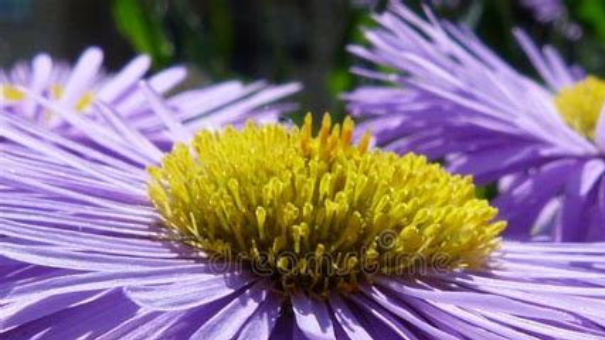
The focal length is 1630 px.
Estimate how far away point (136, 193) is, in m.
0.082
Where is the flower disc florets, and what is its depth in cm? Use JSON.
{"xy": [319, 207], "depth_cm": 7.7}
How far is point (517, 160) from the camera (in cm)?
9.5
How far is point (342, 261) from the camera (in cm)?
7.5
